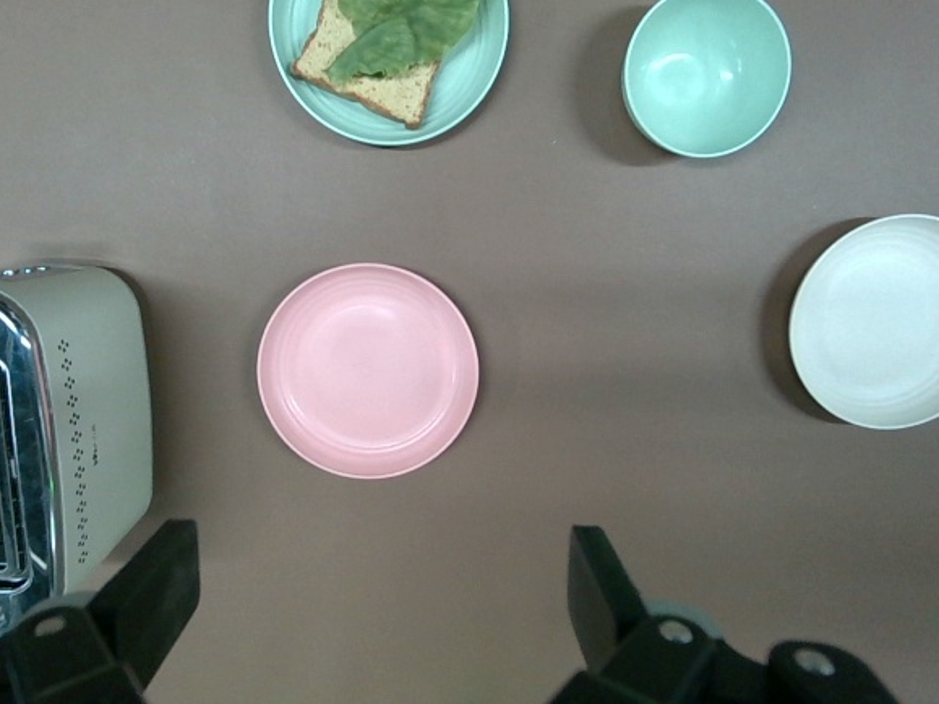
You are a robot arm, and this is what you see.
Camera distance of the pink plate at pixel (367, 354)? I'd say 57.9 centimeters.
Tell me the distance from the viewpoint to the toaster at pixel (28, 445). Its depth is about 41.0 centimeters.
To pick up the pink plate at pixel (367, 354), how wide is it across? 19.8 centimeters
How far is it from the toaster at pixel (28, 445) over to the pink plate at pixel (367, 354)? 27.3 centimeters or so.
